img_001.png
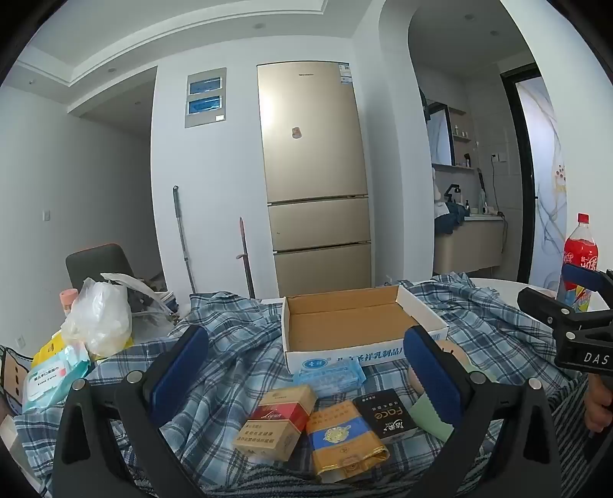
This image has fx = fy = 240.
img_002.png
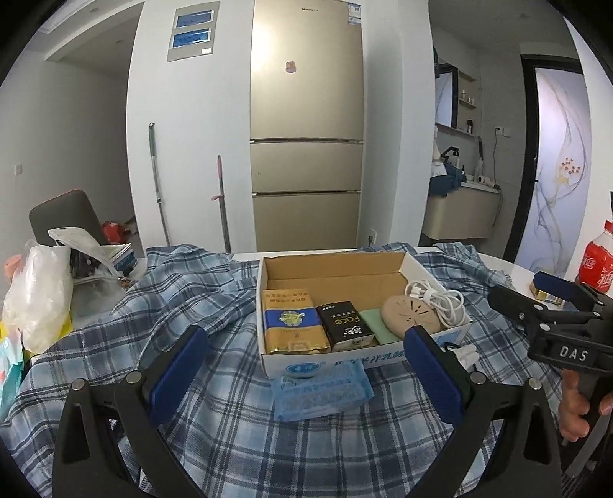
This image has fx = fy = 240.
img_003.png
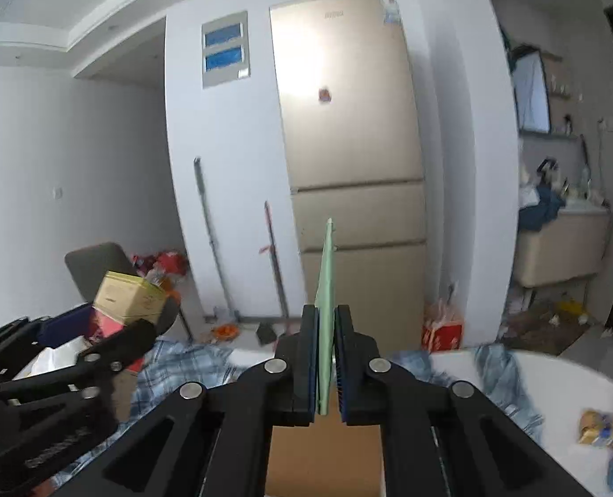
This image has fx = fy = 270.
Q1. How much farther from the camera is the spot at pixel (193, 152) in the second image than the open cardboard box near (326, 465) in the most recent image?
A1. 103.8 cm

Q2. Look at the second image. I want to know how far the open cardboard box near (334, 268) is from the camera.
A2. 36.5 cm

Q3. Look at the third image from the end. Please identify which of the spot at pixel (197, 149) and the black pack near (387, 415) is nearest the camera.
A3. The black pack near (387, 415)

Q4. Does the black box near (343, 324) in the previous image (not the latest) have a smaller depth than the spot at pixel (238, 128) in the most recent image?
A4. Yes

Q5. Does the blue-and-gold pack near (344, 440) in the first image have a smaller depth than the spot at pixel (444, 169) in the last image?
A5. Yes

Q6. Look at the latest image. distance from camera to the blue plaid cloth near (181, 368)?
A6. 43.2 cm

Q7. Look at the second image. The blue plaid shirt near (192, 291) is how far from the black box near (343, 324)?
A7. 20.2 cm

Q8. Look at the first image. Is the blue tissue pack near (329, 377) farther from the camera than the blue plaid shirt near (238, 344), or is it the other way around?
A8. The blue plaid shirt

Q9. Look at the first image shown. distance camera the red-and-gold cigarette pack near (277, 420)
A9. 17.7 cm

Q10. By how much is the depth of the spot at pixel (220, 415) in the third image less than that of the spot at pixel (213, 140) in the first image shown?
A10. 140.0 cm

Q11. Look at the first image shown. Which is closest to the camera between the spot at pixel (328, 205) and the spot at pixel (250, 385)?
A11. The spot at pixel (250, 385)

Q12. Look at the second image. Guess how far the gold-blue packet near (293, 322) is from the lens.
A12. 21.9 cm

